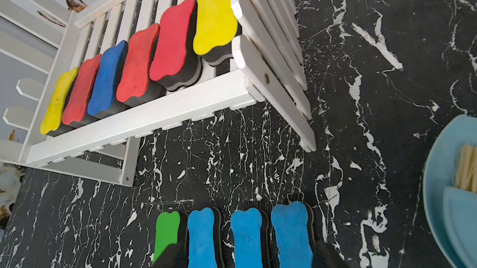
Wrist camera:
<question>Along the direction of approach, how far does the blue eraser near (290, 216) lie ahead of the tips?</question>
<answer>11.0 centimeters.</answer>
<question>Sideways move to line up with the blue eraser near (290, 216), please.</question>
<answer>Right 3.8 centimeters.</answer>
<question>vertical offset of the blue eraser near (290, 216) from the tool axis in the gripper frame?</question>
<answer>Down 10.0 centimeters.</answer>
